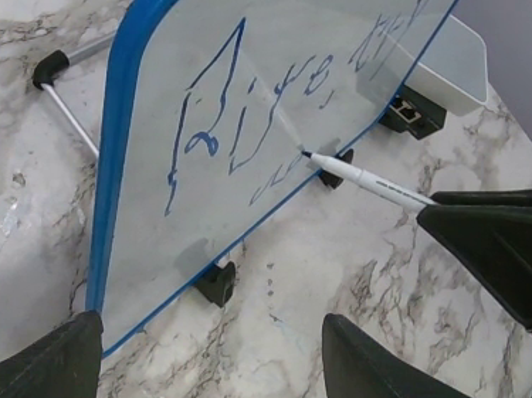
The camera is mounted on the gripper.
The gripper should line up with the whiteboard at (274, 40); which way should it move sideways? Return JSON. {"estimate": "right"}
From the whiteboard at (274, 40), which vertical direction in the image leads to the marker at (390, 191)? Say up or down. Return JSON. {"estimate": "down"}
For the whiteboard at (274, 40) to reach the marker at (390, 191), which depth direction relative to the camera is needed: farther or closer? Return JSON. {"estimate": "farther"}
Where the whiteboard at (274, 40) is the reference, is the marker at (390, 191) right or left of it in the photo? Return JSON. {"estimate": "right"}
